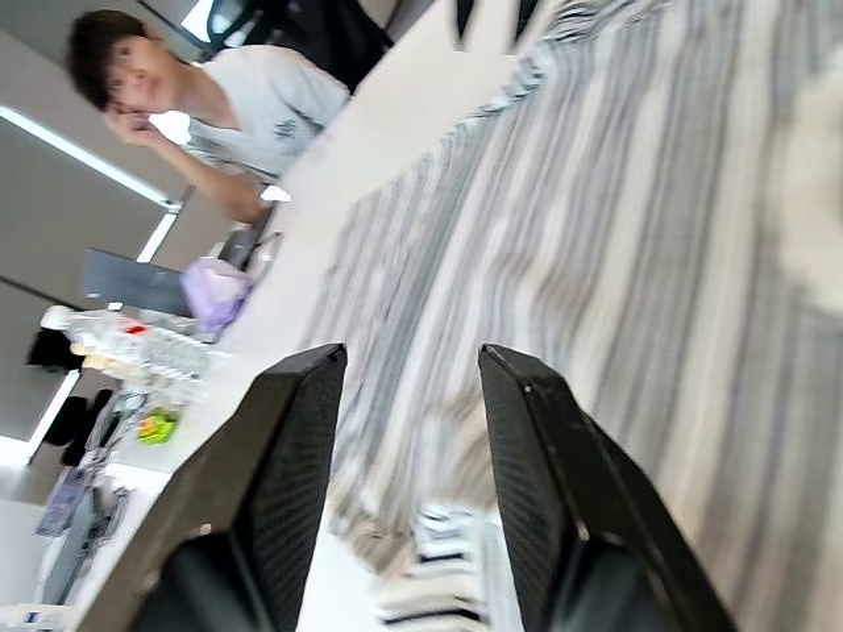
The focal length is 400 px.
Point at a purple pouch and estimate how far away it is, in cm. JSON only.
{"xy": [217, 289], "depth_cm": 68.8}
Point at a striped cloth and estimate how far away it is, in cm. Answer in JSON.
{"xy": [593, 223], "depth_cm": 20.3}
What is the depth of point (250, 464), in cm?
5.8
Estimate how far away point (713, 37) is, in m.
0.198
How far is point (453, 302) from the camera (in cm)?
26.4
